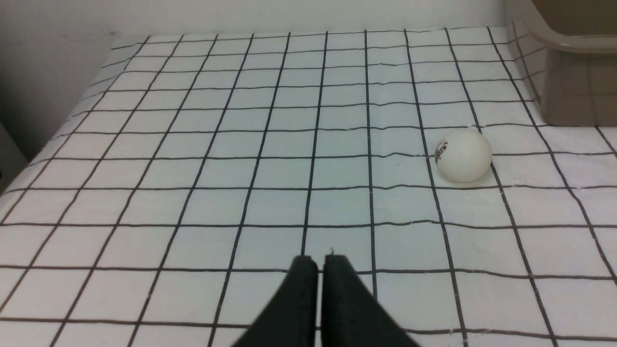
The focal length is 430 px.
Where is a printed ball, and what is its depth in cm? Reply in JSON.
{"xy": [462, 155], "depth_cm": 31.4}
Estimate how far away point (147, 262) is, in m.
0.298
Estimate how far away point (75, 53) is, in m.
0.578
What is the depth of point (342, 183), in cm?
34.0
